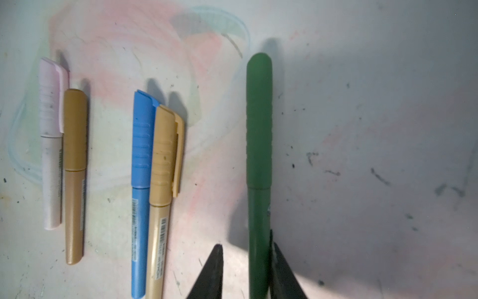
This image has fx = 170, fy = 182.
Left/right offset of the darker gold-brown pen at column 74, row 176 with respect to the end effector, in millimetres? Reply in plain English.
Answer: The lateral move that lines the hand up with the darker gold-brown pen at column 74, row 176 is 133 millimetres to the left.
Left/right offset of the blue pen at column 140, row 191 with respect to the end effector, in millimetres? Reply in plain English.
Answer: The lateral move that lines the hand up with the blue pen at column 140, row 191 is 66 millimetres to the left.
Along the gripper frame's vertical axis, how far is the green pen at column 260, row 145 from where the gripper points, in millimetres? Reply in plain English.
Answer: The gripper's vertical error to the green pen at column 260, row 145, expressed in its own frame, is 54 millimetres up.
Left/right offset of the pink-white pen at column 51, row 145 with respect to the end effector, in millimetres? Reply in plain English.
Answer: The lateral move that lines the hand up with the pink-white pen at column 51, row 145 is 161 millimetres to the left.
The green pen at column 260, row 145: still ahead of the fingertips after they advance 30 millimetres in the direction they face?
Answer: no
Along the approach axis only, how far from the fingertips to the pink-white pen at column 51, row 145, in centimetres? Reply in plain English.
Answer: Looking down the gripper's axis, the fingertips are behind the pink-white pen at column 51, row 145 by 7.1 centimetres.
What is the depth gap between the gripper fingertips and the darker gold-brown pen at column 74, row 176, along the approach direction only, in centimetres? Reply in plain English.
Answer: Moving straight along its axis, the tool tip reaches the level of the darker gold-brown pen at column 74, row 176 after 5.3 centimetres.
